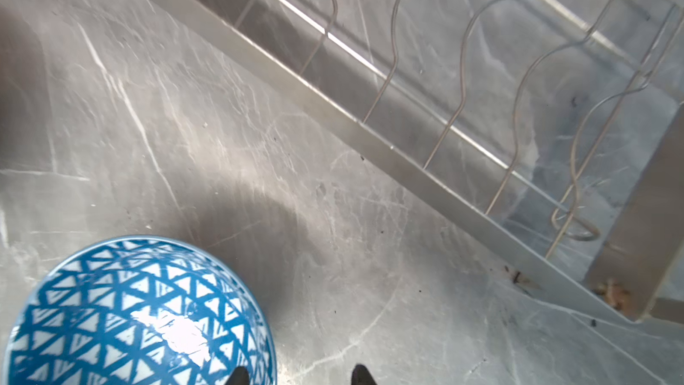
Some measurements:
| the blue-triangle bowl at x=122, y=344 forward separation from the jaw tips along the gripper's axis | 4.3 cm |
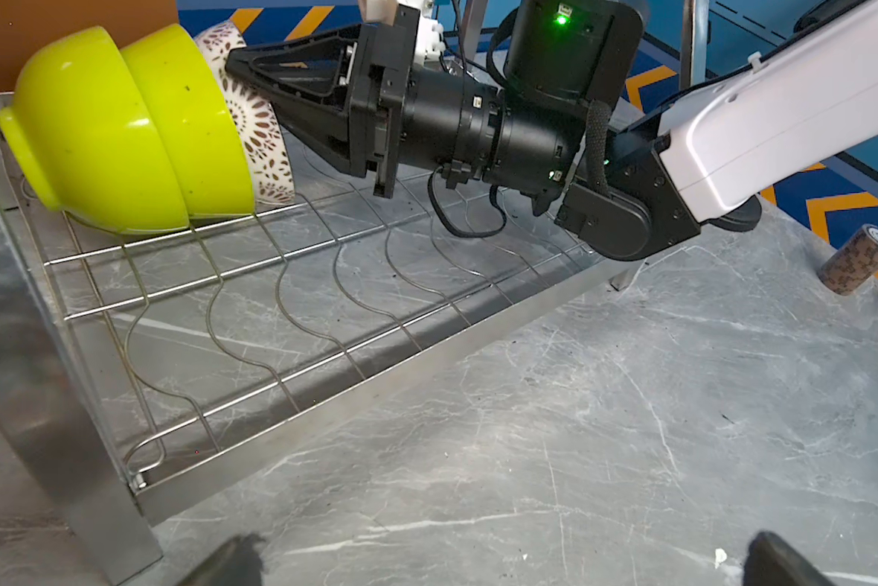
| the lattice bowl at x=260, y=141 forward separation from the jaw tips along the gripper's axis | 23.6 cm |
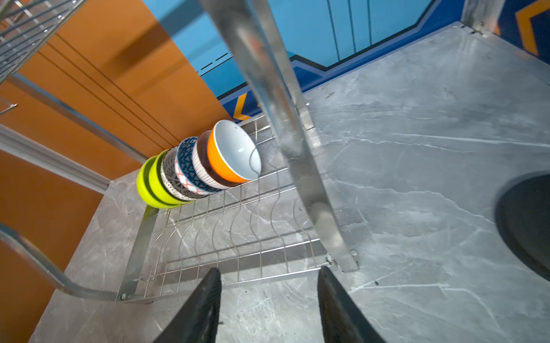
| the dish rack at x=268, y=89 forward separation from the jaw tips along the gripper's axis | 6.3 cm |
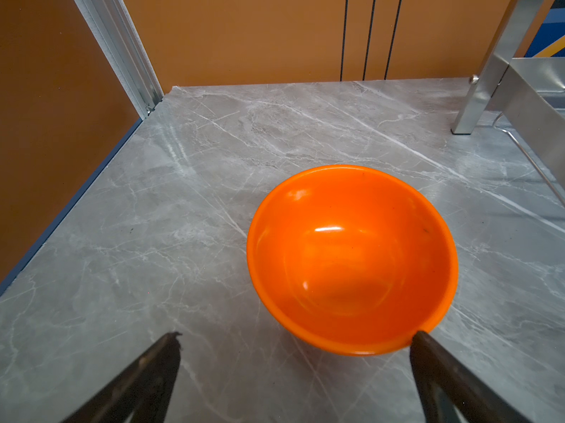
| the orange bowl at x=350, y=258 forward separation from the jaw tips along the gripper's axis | 6.8 cm |
